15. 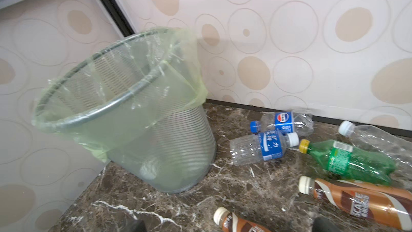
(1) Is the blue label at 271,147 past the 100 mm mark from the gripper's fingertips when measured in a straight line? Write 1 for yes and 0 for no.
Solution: 1
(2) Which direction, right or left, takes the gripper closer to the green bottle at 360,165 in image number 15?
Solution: Right.
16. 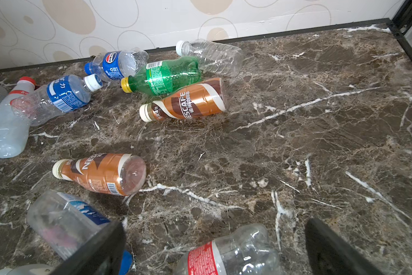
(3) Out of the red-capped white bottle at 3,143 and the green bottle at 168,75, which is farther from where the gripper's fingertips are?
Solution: The red-capped white bottle.
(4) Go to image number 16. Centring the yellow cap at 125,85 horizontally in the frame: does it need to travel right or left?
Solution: Right.
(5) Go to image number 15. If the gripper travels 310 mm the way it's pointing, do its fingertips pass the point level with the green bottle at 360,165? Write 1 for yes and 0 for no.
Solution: 1
